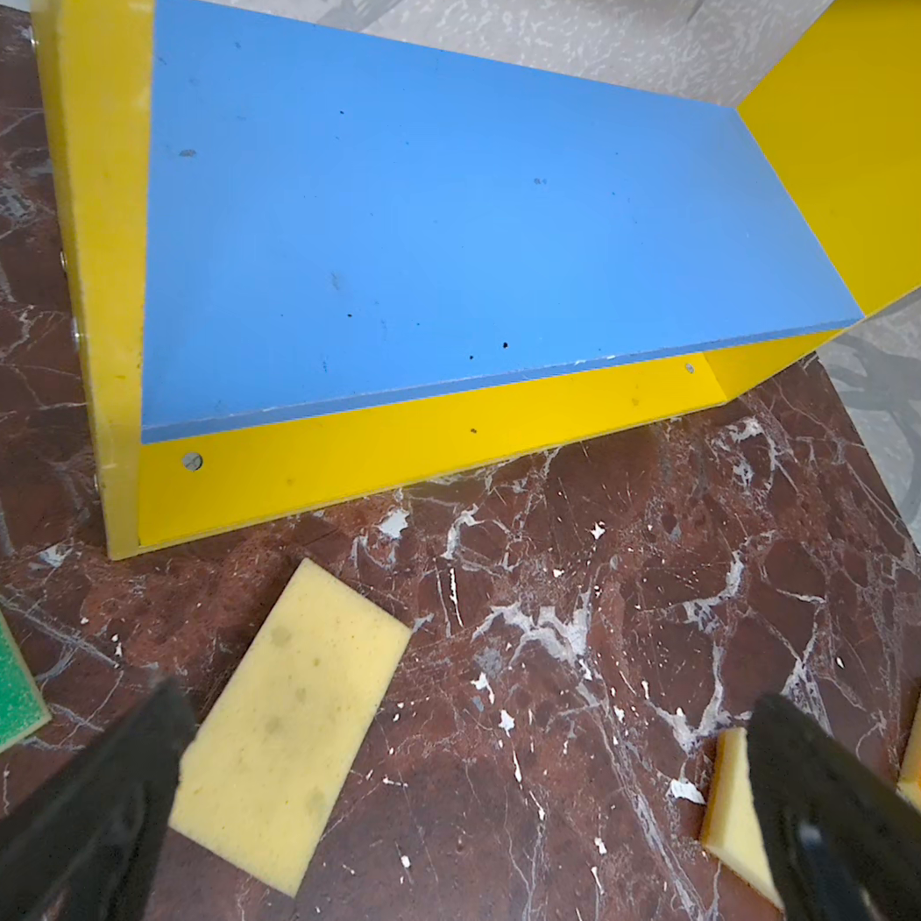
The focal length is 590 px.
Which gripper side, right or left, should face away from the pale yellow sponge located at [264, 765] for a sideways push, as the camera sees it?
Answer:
Right.
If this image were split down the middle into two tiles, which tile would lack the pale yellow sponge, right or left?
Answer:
Right.
